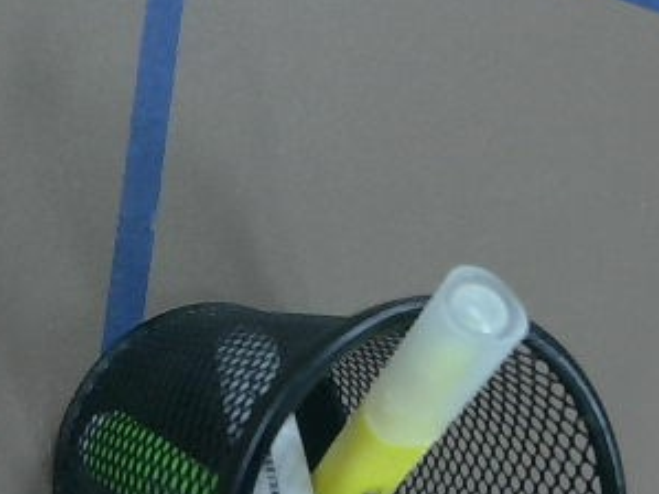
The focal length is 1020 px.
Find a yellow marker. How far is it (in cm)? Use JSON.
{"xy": [472, 325], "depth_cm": 16.4}
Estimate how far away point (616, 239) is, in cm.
33.8
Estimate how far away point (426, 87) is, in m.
0.302
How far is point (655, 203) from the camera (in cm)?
34.8
